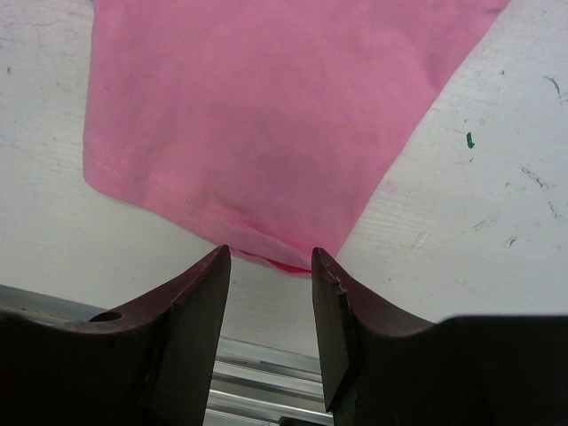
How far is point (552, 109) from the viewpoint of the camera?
0.562 feet

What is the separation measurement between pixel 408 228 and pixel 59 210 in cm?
20.4

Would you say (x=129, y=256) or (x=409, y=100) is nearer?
(x=409, y=100)

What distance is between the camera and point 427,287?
205mm

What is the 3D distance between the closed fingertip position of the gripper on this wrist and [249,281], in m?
0.067

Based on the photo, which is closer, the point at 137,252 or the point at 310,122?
the point at 310,122

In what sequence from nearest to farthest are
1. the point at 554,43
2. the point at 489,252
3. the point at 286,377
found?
the point at 554,43
the point at 489,252
the point at 286,377

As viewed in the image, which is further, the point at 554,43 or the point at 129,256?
the point at 129,256

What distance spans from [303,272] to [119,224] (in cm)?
11.2

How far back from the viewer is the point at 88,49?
0.177m

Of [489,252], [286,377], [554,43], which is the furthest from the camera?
[286,377]

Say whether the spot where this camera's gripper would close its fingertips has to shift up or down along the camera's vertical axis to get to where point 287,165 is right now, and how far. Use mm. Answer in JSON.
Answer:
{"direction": "up", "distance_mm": 45}

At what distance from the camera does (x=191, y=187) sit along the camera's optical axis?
194 mm

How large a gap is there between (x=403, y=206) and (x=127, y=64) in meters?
0.164

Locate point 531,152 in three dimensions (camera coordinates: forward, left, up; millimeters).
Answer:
(178, -128, 34)

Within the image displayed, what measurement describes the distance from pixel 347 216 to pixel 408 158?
0.044 m

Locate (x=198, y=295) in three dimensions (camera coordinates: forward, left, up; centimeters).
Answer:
(9.8, 2.4, -2.2)

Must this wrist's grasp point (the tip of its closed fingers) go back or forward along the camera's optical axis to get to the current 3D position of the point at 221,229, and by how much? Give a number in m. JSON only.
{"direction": "forward", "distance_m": 0.049}

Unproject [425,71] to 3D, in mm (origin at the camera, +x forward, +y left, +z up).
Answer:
(170, -69, 72)

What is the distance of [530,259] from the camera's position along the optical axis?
195 mm

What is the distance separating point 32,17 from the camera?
174 millimetres

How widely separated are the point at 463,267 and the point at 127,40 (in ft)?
0.720

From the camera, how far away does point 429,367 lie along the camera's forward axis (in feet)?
0.140

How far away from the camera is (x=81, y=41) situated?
0.176 meters

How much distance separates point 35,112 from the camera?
0.618 feet

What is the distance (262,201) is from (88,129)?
0.101m

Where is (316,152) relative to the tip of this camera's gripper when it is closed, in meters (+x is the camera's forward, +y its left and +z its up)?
(0.035, -0.023, 0.052)
